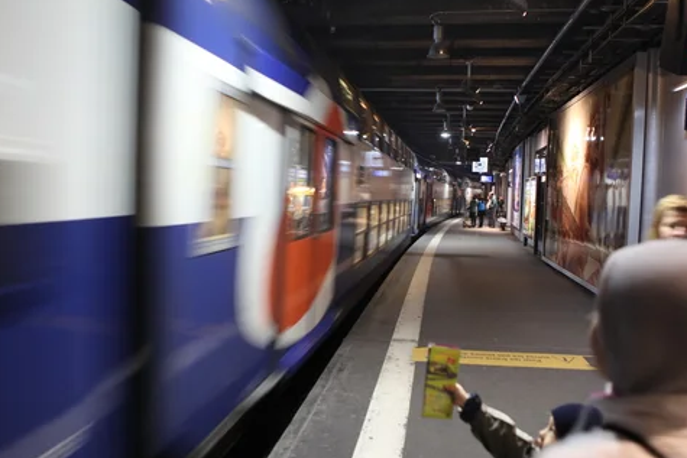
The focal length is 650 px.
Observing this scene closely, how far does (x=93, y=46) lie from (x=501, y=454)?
6.15 feet

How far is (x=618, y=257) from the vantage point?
3.74ft

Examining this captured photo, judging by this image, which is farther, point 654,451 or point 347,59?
point 347,59

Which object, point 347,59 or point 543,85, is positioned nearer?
point 347,59

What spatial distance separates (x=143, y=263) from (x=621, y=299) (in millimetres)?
1967

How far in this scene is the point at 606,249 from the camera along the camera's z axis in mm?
10308

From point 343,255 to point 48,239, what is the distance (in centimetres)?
531

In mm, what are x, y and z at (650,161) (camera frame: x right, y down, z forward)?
(4210, -933, 8987)

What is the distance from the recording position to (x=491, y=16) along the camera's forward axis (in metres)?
9.05

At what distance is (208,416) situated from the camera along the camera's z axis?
3307 millimetres

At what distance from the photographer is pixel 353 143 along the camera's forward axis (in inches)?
304

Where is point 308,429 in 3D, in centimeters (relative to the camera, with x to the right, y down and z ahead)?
(-24, 141, 455)

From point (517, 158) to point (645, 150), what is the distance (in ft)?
63.2

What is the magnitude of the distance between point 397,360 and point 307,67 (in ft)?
9.60

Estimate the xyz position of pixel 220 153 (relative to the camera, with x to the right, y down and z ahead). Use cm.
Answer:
(-63, -38, 329)

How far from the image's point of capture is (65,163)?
6.90 ft

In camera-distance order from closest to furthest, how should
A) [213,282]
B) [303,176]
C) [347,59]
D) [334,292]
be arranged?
[213,282], [303,176], [334,292], [347,59]

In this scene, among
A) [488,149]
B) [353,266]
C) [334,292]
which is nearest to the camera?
[334,292]

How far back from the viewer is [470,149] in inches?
1493

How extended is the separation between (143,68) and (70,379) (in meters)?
1.22

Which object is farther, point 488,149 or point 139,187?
point 488,149

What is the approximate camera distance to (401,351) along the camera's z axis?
6713 mm

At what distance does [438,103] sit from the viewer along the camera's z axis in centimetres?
1484
